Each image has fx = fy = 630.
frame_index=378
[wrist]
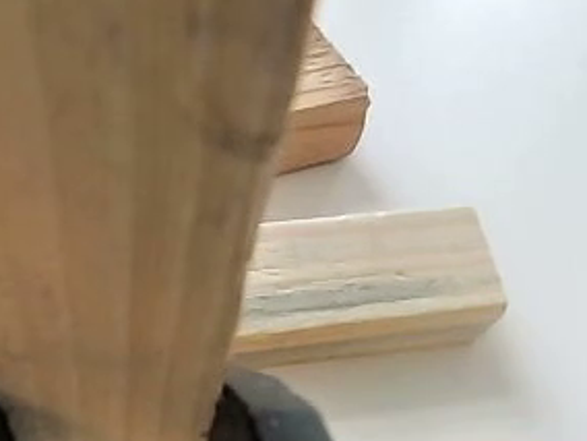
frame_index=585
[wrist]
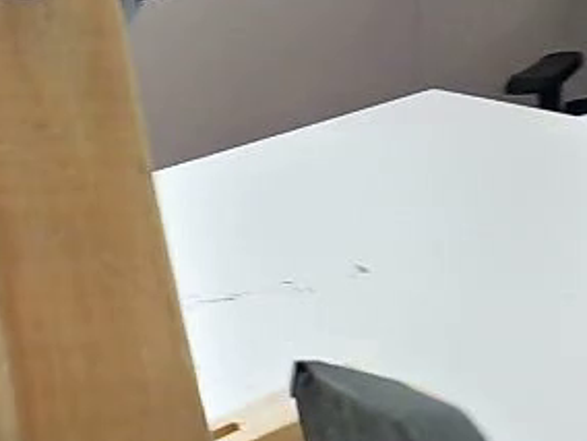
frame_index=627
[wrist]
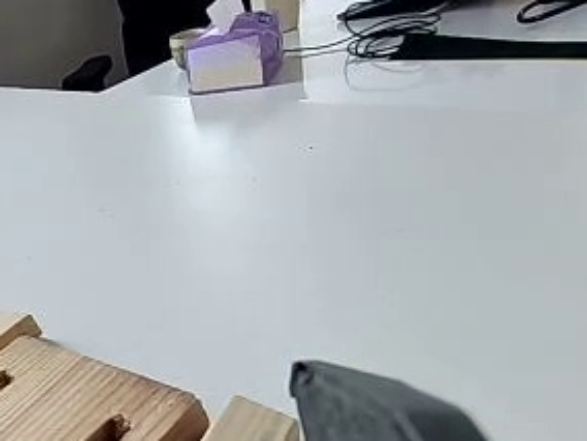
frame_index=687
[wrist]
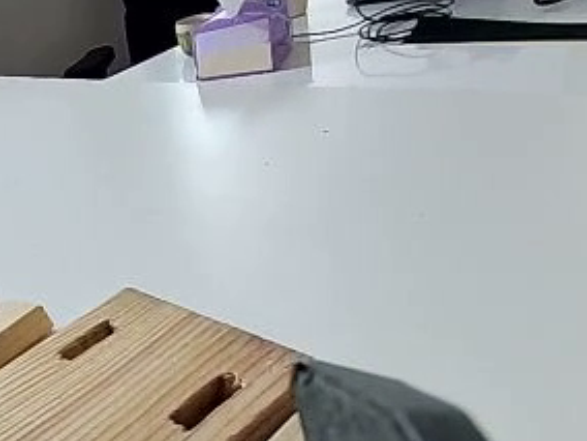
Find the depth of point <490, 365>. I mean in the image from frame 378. 16.4cm
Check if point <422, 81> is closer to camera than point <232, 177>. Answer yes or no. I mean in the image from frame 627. No
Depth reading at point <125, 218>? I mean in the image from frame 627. 52.0cm
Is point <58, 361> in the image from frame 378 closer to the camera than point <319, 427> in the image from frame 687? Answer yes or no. Yes
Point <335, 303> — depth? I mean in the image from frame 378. 15.3cm
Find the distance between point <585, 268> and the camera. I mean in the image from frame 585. 52.0cm
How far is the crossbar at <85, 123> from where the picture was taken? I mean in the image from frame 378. 4.7cm
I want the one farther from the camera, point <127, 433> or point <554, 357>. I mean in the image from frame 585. Point <554, 357>
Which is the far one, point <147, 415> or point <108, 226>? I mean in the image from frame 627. Point <108, 226>
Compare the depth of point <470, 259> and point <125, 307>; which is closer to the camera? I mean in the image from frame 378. Point <125, 307>
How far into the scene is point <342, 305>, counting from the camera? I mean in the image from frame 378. 15.3cm
